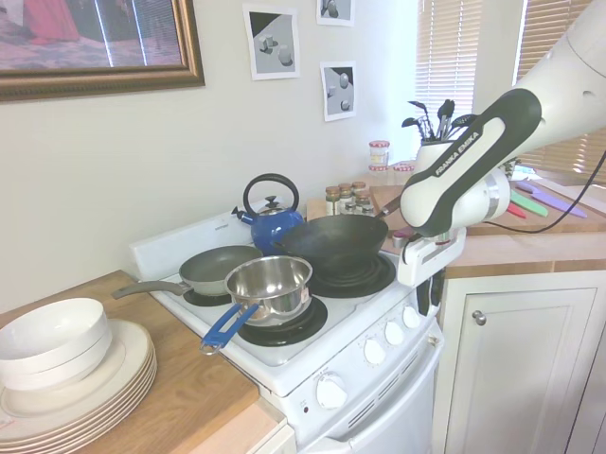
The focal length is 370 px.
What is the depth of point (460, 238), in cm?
77.0
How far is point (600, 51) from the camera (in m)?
0.362
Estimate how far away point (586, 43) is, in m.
0.371
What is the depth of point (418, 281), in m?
0.689
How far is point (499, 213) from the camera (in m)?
0.591
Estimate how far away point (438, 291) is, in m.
0.772
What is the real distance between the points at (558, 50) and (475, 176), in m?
0.157
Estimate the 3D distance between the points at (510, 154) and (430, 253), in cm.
28.6
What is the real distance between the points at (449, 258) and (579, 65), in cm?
43.8
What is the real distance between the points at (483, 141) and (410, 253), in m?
0.261
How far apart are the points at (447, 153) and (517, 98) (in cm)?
10.8
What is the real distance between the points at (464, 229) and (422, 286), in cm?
14.4
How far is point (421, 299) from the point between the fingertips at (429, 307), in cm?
3.9
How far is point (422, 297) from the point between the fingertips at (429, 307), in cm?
4.4
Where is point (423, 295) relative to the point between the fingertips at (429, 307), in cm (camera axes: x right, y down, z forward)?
-2.2, -3.2, -3.1
